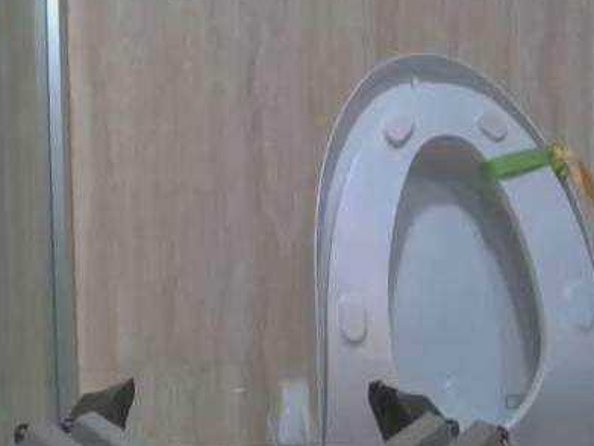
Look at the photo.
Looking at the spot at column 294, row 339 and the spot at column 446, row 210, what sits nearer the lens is the spot at column 446, row 210.
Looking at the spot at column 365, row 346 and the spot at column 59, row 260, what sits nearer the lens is the spot at column 365, row 346.
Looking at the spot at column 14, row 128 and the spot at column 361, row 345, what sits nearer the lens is the spot at column 361, row 345.
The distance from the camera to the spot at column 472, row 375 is 0.726 m.
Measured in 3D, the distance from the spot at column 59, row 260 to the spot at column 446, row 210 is 0.674 m.
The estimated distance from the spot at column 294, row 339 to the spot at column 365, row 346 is 0.364 m.
